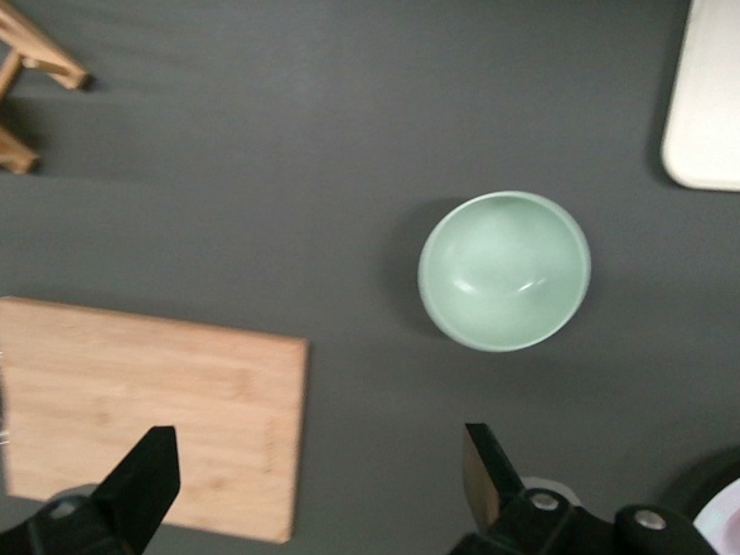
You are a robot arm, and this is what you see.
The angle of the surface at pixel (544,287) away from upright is 35°.
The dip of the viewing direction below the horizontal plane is 76°.
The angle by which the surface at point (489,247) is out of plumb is 87°.
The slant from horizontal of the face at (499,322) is 50°.
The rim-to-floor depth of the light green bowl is 0.045m.
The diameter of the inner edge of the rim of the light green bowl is 0.127m.
